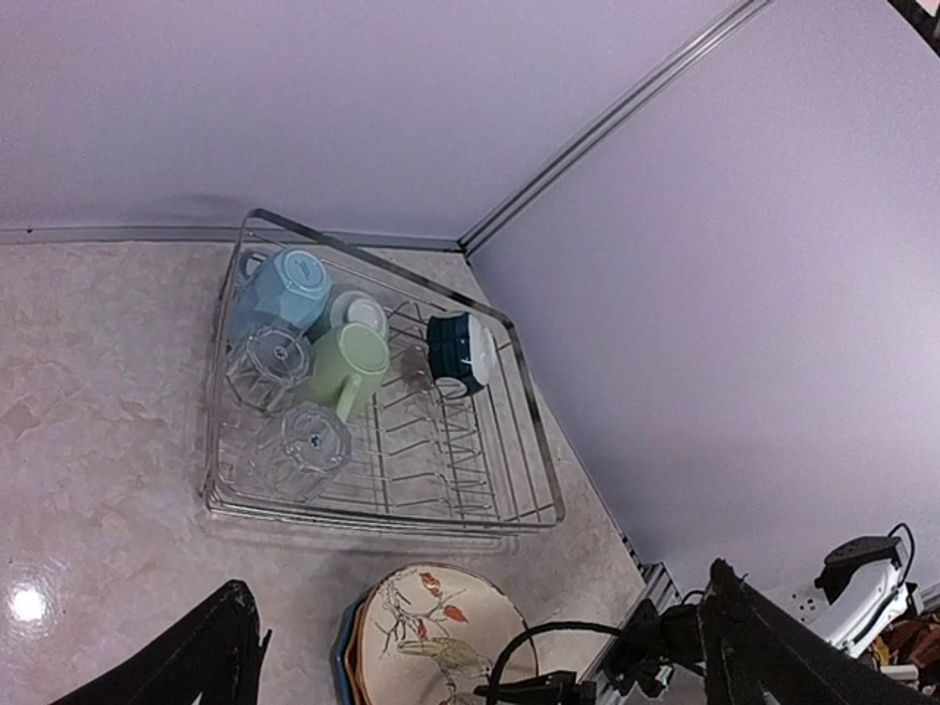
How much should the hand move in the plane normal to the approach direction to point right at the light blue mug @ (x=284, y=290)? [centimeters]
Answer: Left by 16.5 cm, down by 5.5 cm.
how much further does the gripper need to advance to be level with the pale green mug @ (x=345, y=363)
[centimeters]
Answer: ~34.3 cm.
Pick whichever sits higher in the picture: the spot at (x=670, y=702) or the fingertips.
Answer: The fingertips.
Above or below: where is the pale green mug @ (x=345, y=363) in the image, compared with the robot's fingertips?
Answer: Above.
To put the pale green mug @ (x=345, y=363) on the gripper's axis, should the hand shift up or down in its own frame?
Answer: Down.
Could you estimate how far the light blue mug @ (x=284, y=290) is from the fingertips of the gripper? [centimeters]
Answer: ~39.6 cm.
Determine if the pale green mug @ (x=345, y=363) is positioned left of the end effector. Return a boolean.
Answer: True
